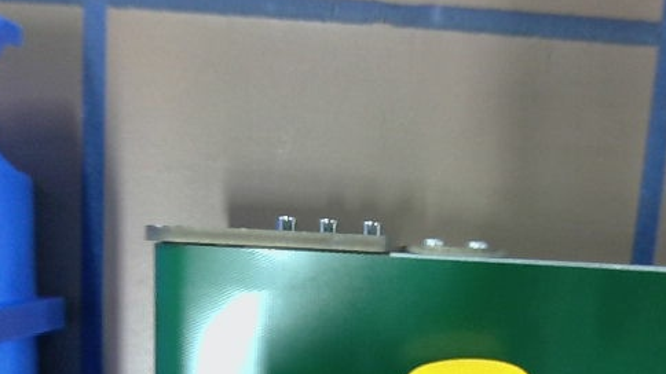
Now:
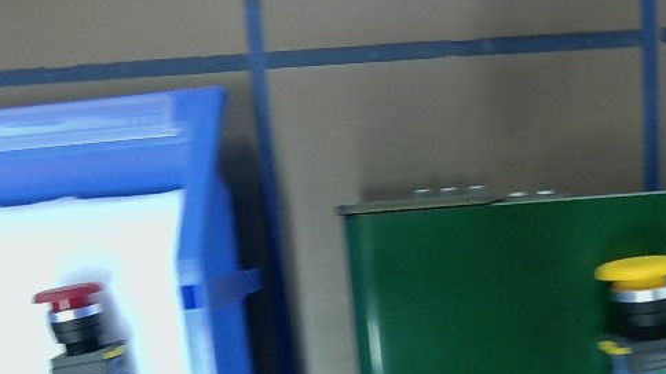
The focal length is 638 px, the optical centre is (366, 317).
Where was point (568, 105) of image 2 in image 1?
[541, 118]
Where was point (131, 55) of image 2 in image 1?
out of view
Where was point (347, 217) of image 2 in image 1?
[157, 246]
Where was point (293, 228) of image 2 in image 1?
[122, 245]
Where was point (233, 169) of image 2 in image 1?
[43, 148]
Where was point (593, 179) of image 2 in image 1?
[564, 230]
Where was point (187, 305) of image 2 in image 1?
out of view
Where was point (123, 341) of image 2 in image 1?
out of view
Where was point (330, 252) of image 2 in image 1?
hidden
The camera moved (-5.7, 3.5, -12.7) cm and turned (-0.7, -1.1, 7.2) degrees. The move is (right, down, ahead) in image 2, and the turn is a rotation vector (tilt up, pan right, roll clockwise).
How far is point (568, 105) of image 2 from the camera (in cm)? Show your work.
In image 1: (541, 118)
Lens distortion: small
With the camera's turn undone = (541, 118) rotated by (0.7, 1.1, -7.2) degrees = (528, 87)
Shift in x = 528 − 568 = -40 px
Pixels from centre = 528 − 366 = 162 px
Depth = (focal length × move right − pixels from centre × move ahead) / shift = (638 × (-5.7) − 162 × (-12.7)) / (-40) = (-3636.6 − (-2057.4)) / (-40) = -1579.2 / (-40) = 39.5 cm
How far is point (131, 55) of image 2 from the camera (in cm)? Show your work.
In image 1: out of view, so can't triangulate
Estimated depth ≈ 39.5 cm
